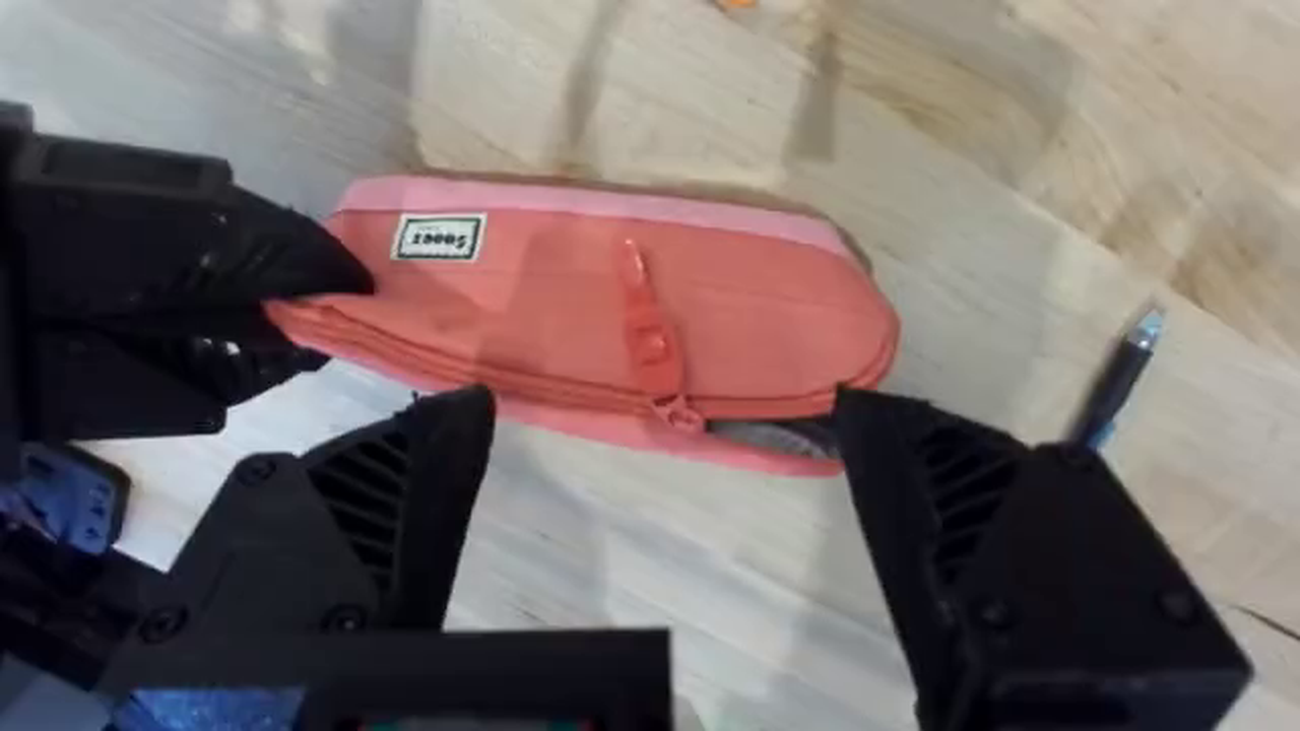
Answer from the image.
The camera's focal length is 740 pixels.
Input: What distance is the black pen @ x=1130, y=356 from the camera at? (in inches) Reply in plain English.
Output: From the lens, the black pen @ x=1130, y=356 is about 11.9 inches away.
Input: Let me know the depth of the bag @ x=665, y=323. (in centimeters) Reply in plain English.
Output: The bag @ x=665, y=323 sits 25.4 centimeters from the camera.
